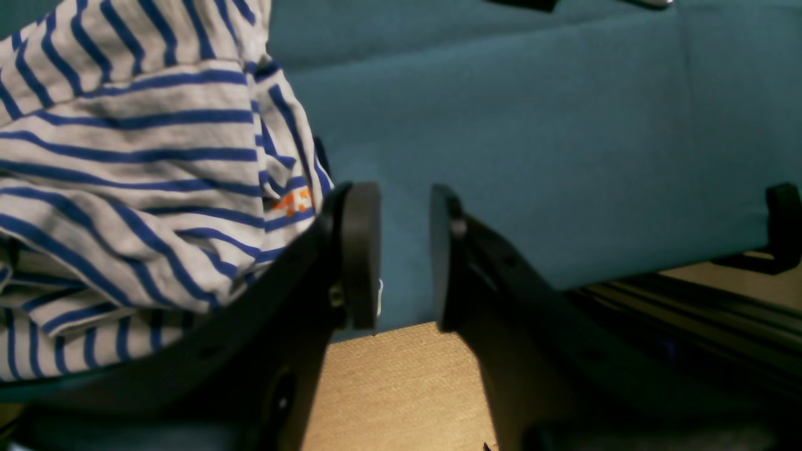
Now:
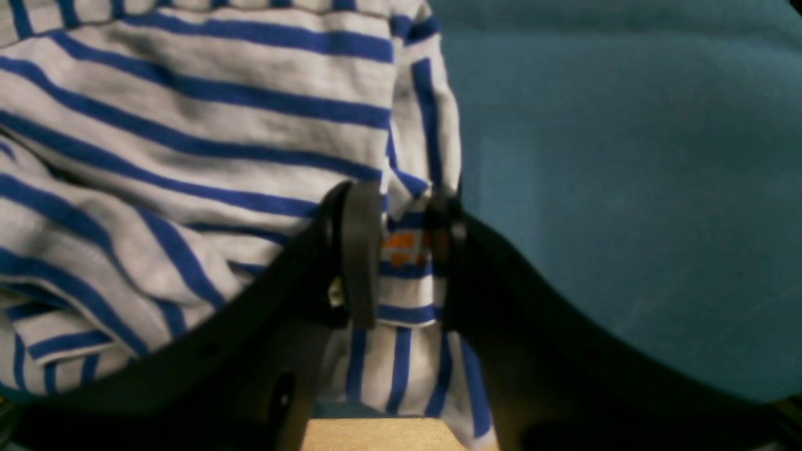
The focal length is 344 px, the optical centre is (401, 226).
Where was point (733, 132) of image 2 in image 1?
[444, 107]
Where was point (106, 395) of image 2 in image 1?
on the gripper
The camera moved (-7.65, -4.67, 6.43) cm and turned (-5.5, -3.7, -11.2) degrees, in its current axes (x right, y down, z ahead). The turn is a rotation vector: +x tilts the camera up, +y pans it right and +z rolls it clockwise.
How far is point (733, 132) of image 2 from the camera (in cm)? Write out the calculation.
In image 1: (444, 107)
Lens distortion: small
Corrected for the turn = (444, 107) rotated by (5.5, 3.7, 11.2) degrees = (496, 81)
Shift in x = 496 - 733 = -237 px
Pixels from centre = 496 - 401 = 95 px
Depth = (focal length * move right - pixels from centre * move ahead) / shift = (344 * (-7.65) - 95 * 6.43) / (-237) = (-2631.6 - 610.85) / (-237) = -3242.45 / (-237) = 13.7 cm
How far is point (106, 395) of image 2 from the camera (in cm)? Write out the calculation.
In image 1: it moves with the camera, so can't triangulate
Estimated depth ≈ 4.6 cm
